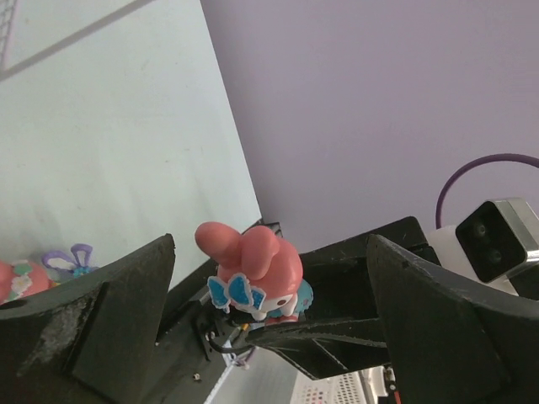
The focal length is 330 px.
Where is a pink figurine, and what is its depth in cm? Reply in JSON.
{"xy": [258, 278], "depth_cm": 14.8}
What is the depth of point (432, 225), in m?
0.711
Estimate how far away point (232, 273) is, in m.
0.153
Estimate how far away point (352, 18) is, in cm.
66.5
